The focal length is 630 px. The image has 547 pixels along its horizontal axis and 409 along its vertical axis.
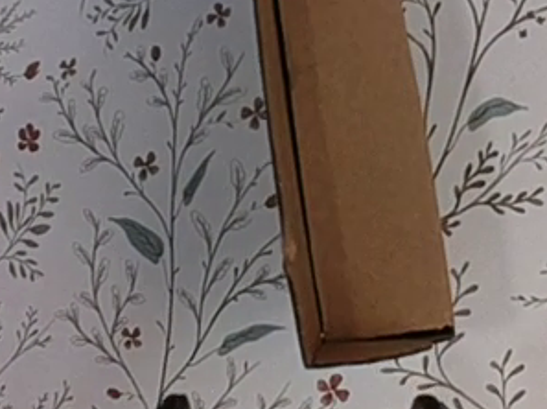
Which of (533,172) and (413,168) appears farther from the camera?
(533,172)

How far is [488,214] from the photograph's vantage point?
260 millimetres

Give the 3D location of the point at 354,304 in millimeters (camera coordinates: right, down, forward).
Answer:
(18, 23, 139)

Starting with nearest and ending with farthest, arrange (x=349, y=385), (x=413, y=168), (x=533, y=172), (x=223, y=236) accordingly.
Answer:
(x=413, y=168) < (x=533, y=172) < (x=349, y=385) < (x=223, y=236)

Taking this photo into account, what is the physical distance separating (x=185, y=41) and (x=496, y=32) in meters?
0.152

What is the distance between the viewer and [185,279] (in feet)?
0.990

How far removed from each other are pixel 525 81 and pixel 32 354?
11.40 inches

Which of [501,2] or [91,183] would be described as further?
[91,183]

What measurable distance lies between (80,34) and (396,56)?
0.236 metres

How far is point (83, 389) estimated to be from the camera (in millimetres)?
318

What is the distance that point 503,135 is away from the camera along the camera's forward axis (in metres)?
0.258

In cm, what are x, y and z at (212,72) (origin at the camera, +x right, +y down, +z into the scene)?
(-3.0, -6.4, 30.1)

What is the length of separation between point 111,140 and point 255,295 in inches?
4.29

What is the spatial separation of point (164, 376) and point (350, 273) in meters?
0.192

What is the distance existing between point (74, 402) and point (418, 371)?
7.12 inches

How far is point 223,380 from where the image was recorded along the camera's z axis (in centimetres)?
29.4

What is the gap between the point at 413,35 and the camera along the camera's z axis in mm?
272

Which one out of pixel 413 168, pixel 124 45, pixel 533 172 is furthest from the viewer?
pixel 124 45

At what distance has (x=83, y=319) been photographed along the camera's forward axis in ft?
1.047

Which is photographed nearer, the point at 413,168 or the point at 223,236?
the point at 413,168

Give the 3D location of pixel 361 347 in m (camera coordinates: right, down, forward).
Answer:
(0.020, 0.032, 0.139)

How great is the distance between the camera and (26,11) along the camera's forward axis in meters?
0.341

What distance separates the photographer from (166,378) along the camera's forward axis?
30.3cm
